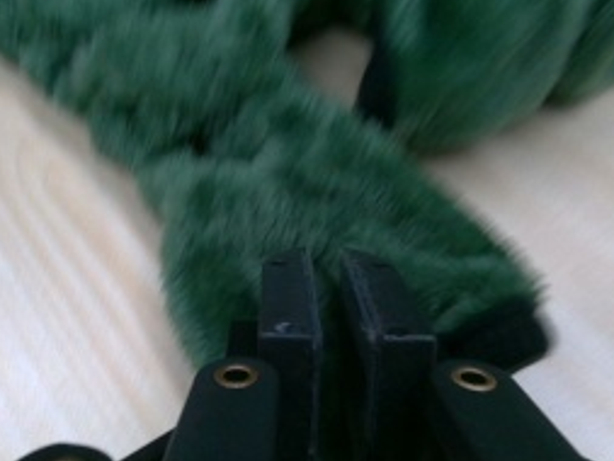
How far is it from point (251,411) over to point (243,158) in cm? 5.9 cm
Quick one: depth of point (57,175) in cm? 15.0 cm
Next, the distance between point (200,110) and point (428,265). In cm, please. 6.0 cm
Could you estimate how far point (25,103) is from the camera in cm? 16.4 cm
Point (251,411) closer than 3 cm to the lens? no
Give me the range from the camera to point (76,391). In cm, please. 11.9 cm
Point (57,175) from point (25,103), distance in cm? 3.3 cm
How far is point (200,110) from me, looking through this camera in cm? 11.6 cm
